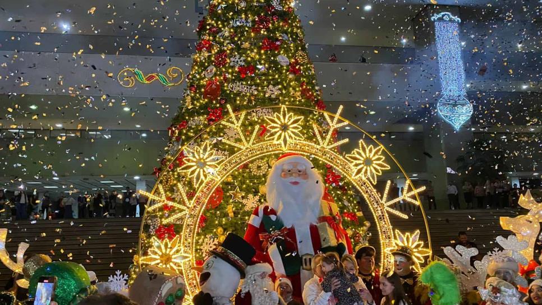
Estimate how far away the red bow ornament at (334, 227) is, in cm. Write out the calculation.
Edge pixels: (319, 217), (345, 241)
Real size ≈ 36.8 cm
Size in the image = √((345 − 319)² + (241 − 217)²) = 35 px
Focal length ≈ 440 px
Depth = focal length × real size / size in the image = 440 × 36.8 / 35 = 462.6 cm
